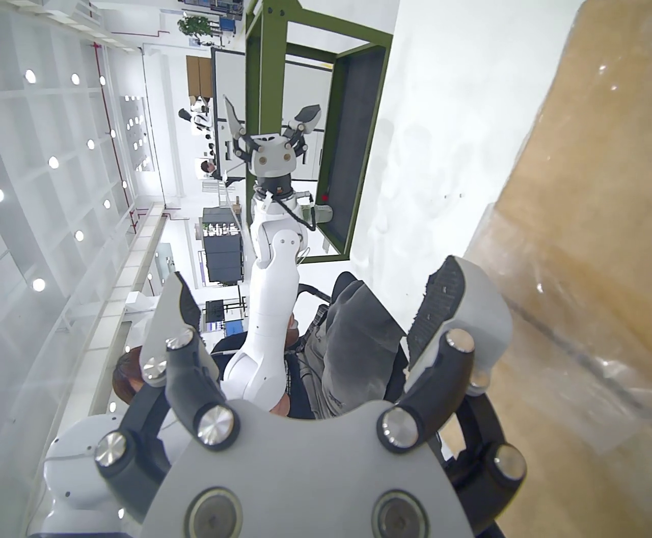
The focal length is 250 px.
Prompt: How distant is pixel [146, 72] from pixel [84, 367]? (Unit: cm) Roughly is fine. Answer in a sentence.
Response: Going straight from pixel [84, 367] to pixel [146, 72] covers 630 centimeters.

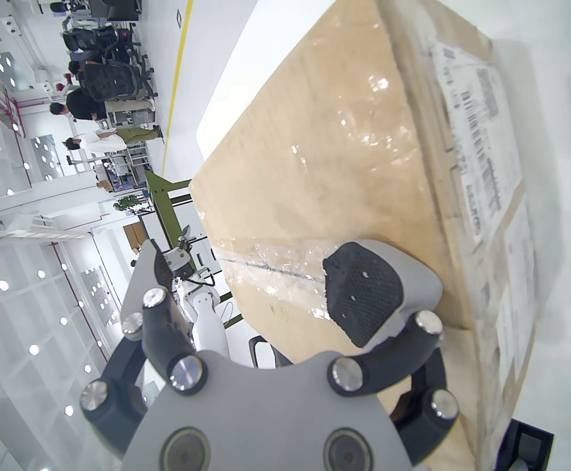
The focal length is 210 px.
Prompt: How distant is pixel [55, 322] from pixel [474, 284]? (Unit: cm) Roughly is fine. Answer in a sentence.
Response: Going straight from pixel [474, 284] to pixel [55, 322] covers 746 centimeters.

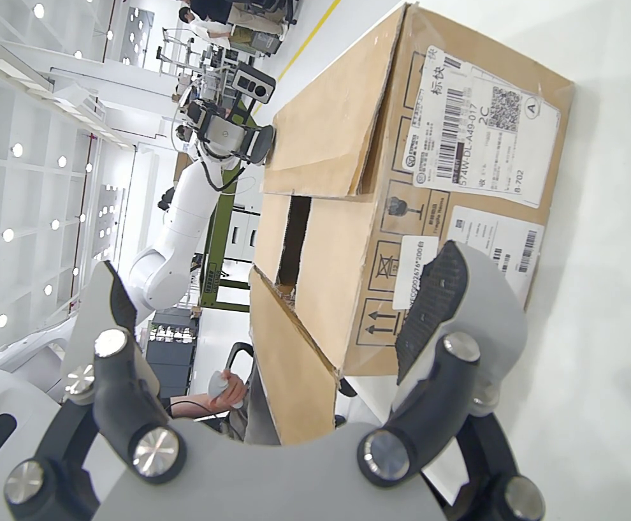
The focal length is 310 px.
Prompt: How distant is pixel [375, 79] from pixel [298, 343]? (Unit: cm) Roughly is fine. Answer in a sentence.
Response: Going straight from pixel [298, 343] to pixel [375, 79] covers 21 centimeters.

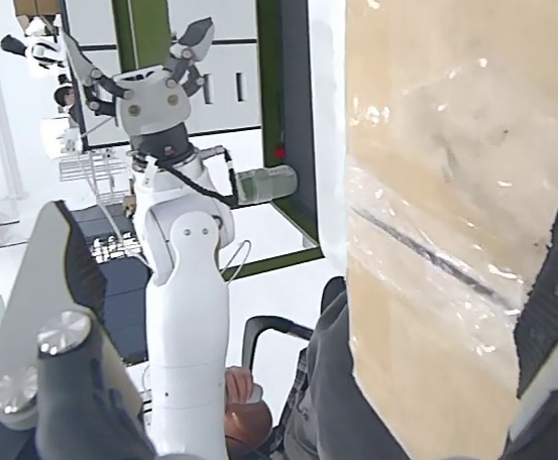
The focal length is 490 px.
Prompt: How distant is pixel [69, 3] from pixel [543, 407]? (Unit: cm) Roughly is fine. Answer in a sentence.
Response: Going straight from pixel [543, 407] to pixel [69, 3] covers 177 centimeters.

